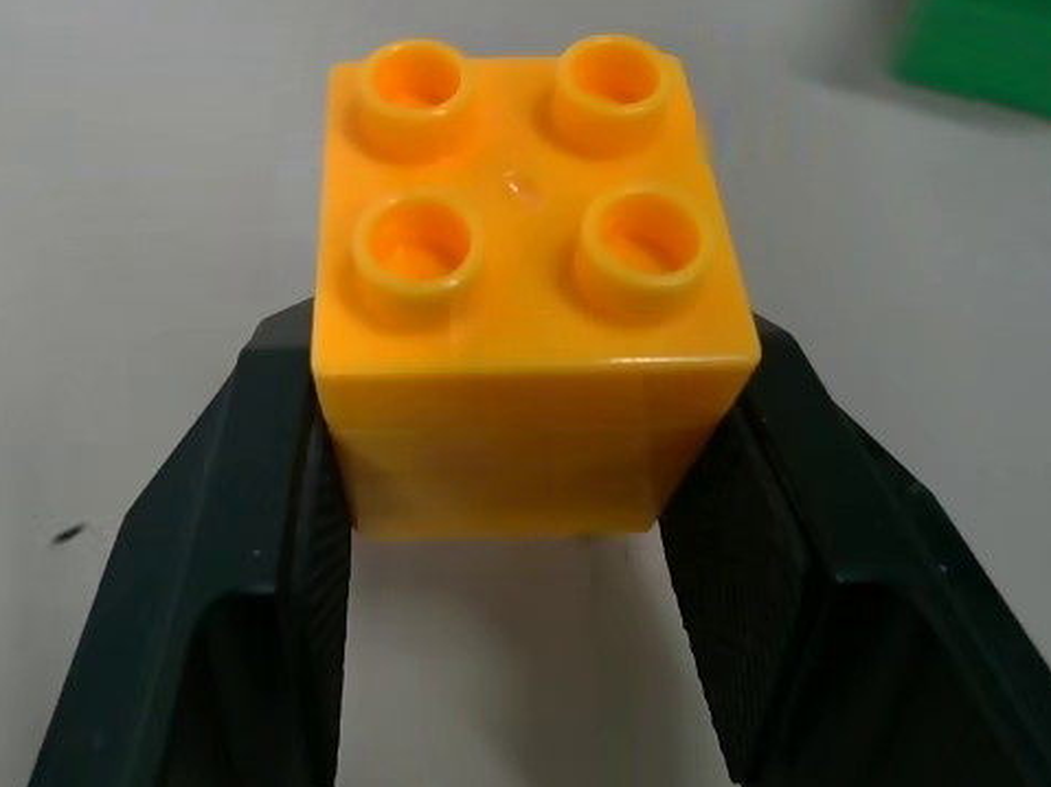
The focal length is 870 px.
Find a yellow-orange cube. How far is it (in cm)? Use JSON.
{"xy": [534, 334], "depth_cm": 6.6}
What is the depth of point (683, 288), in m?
0.064
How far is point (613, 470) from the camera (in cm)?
7.7
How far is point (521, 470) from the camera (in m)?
0.077
